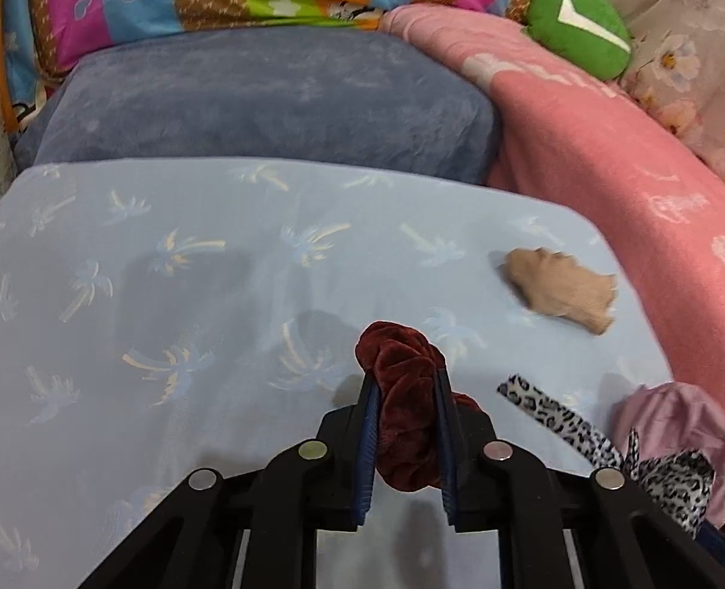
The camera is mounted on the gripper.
What's the distance from my viewpoint to point [691, 169] in centimetres?
51.7 centimetres
Compute the norm of the vector from point [511, 320] to point [460, 566]. I need it in centimetres.
16.8 centimetres
Give the depth of point [511, 320] relative to the camera. I need it in centimetres.
24.5 centimetres
